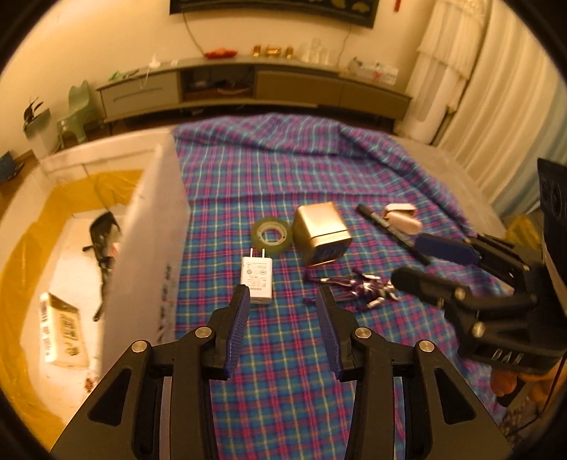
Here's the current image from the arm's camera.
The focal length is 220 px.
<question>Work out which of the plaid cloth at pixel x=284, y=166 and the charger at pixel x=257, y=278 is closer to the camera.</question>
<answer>The charger</answer>
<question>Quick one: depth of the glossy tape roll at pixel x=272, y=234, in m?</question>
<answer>0.259 m</answer>
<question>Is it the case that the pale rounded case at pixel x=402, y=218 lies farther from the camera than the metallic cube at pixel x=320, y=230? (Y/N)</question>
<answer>Y</answer>
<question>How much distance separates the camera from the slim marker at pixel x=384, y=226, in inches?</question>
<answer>10.8 in</answer>
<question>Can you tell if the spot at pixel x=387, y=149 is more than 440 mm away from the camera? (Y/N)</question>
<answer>N</answer>
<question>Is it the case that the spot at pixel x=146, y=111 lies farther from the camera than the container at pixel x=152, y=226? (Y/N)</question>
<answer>Y</answer>
